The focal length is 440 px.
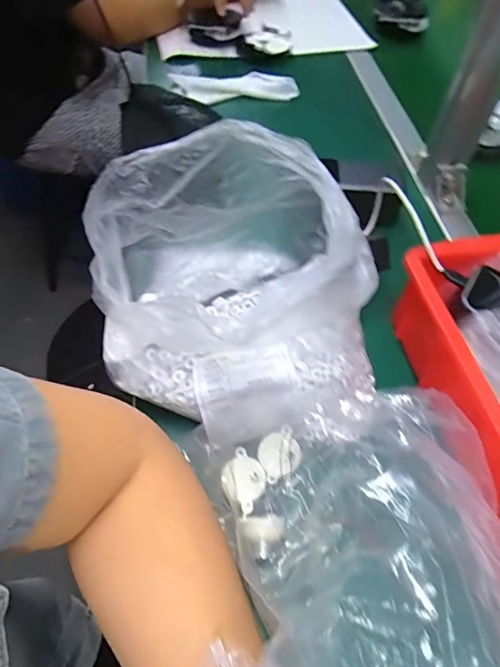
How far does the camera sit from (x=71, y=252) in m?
1.27

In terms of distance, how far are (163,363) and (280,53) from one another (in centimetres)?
61.5

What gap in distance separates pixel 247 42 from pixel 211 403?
25.38 inches

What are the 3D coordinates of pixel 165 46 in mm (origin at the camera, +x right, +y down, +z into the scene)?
(-150, -505, 782)

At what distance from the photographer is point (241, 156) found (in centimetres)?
30.7

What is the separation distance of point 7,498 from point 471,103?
1.792 ft

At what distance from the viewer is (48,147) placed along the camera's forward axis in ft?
3.06

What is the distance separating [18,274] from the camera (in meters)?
1.32

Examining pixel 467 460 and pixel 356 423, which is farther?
pixel 356 423

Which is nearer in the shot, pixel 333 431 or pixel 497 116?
pixel 333 431

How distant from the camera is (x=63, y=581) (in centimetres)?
44.8

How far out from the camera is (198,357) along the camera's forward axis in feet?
1.17

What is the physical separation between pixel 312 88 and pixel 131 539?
703 mm

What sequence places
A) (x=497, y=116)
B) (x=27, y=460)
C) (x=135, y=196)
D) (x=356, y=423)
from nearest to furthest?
(x=27, y=460)
(x=135, y=196)
(x=356, y=423)
(x=497, y=116)

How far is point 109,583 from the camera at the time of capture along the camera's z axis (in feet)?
0.80

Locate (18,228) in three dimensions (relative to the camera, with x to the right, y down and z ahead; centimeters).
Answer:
(-64.5, -29.3, 123.5)

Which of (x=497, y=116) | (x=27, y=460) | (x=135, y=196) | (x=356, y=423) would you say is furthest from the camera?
(x=497, y=116)

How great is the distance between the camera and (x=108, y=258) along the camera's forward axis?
367mm

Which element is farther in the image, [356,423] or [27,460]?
[356,423]

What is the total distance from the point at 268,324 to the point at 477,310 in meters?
0.17

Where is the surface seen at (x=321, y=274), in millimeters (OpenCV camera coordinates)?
(44, -36, 271)

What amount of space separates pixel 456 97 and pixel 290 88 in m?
0.27

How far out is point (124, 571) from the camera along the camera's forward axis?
0.807 ft
